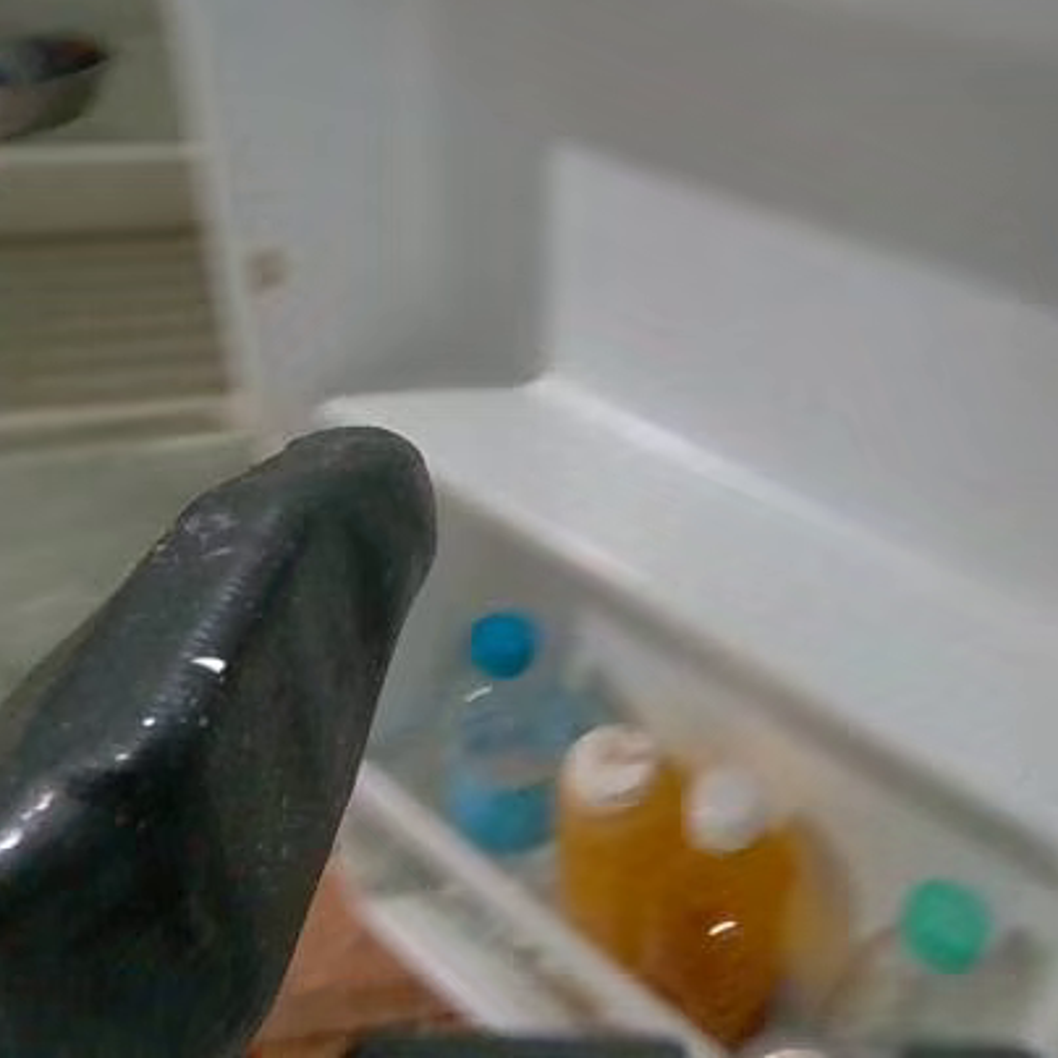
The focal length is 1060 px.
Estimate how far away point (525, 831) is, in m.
0.495
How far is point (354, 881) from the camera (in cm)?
57.1
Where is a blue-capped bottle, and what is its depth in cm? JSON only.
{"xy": [504, 716], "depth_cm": 48.0}
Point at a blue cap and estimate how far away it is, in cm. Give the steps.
Position in the image: (504, 637)
Endpoints: (470, 645), (538, 645)
Apparent size = 538 - 470 = 68 px
Actual size ≈ 3.0 cm
Depth = focal length * actual size / apparent size = 1060 * 3.0 / 68 = 46.8 cm
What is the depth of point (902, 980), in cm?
40.0
